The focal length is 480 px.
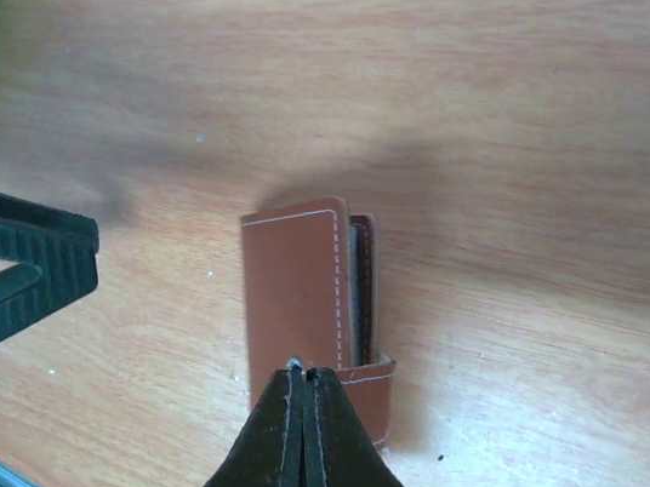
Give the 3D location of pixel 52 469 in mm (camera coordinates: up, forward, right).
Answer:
(-123, 252, -147)

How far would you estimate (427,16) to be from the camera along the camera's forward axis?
0.172 m

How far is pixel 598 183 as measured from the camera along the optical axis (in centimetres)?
15.5

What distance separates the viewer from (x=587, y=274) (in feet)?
0.517

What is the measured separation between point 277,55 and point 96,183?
4.48 inches

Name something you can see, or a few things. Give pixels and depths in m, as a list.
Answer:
- card holder (294, 291): 0.145 m

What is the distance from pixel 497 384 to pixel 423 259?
1.95 inches

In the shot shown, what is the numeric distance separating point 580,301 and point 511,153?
5.3cm

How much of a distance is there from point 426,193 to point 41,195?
0.668 feet

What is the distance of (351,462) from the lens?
60mm

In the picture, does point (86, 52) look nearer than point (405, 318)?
No

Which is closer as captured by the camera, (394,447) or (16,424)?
(394,447)

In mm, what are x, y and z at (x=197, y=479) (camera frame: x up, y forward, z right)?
(-108, 217, -59)

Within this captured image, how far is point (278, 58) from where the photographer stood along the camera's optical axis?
0.194 m

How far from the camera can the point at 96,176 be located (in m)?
0.233

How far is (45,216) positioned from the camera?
0.619ft

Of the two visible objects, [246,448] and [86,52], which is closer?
[246,448]

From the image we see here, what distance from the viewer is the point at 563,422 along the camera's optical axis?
0.162m
